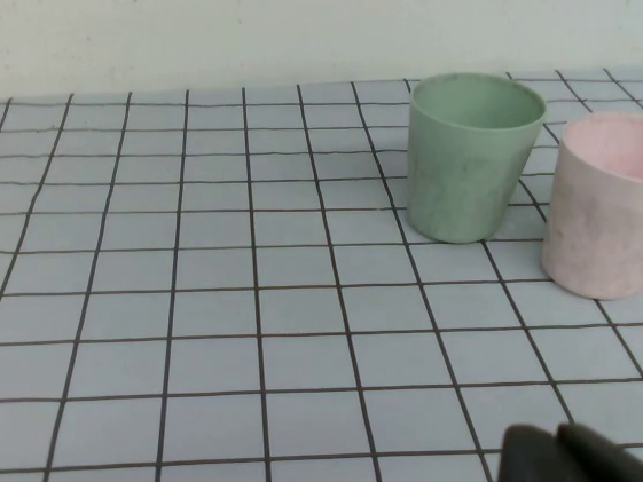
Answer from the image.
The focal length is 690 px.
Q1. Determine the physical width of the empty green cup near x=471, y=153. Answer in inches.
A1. 2.5 in

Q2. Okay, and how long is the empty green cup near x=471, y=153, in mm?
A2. Probably 97 mm.

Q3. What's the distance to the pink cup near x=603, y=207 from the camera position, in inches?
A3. It's about 13.3 in away.

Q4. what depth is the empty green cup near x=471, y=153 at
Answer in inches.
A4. It's about 14.1 in away.

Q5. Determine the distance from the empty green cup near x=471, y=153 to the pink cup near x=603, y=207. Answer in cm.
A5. Around 6.8 cm, point to point.

